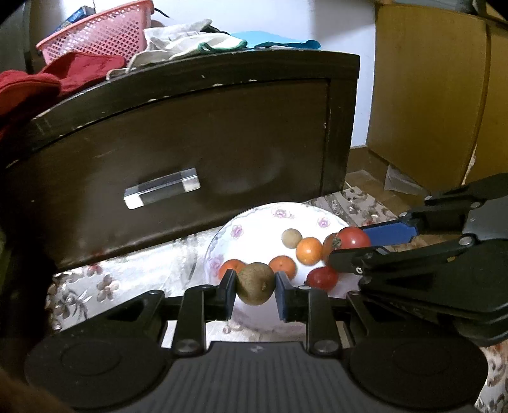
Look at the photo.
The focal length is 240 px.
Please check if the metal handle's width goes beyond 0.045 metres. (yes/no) no
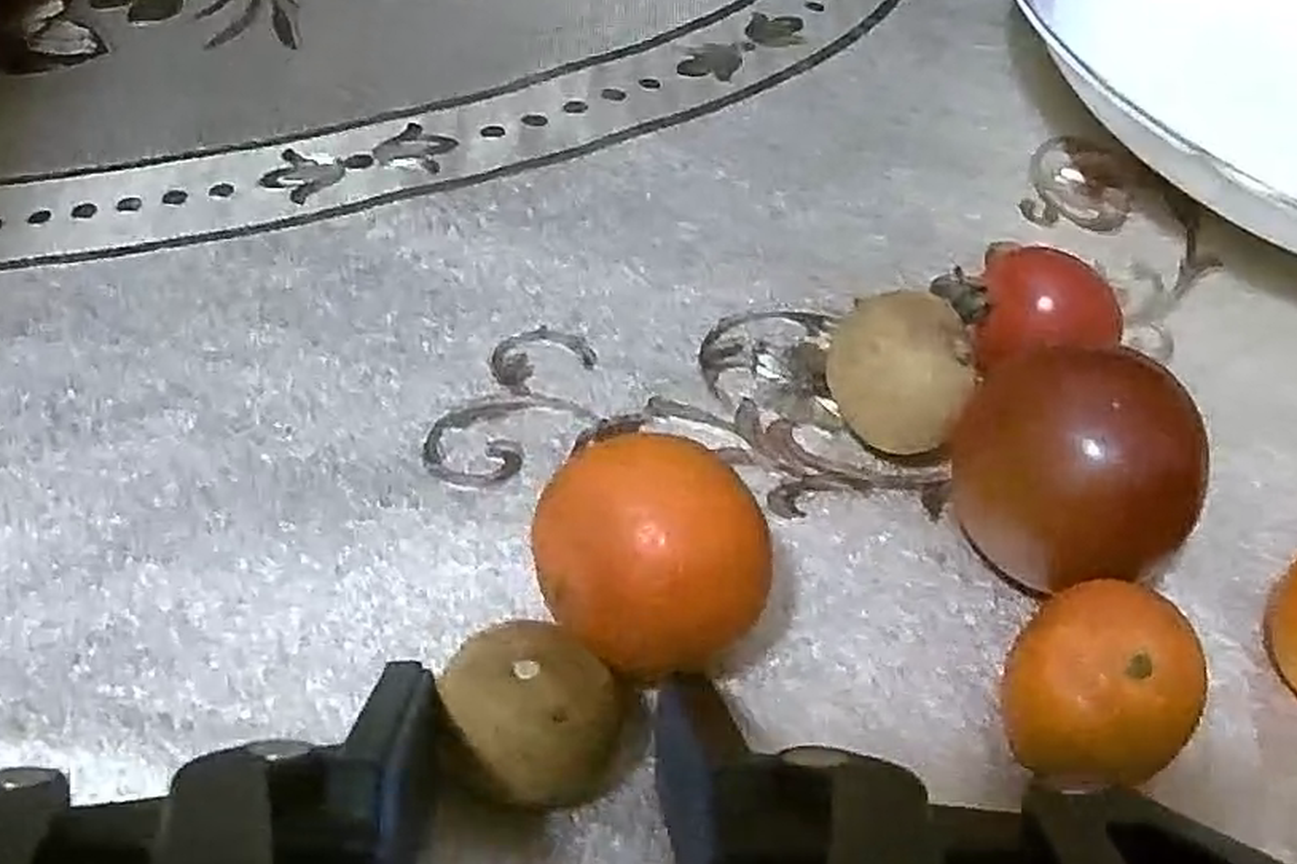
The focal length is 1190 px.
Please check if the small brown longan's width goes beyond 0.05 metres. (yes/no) no
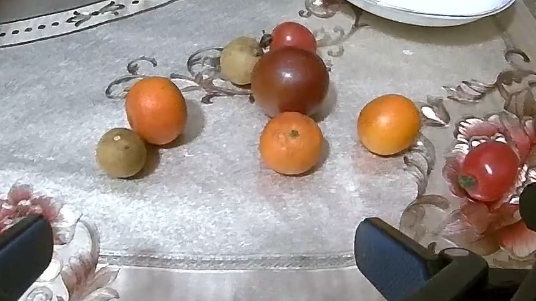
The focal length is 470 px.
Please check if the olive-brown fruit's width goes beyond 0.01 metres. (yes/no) yes
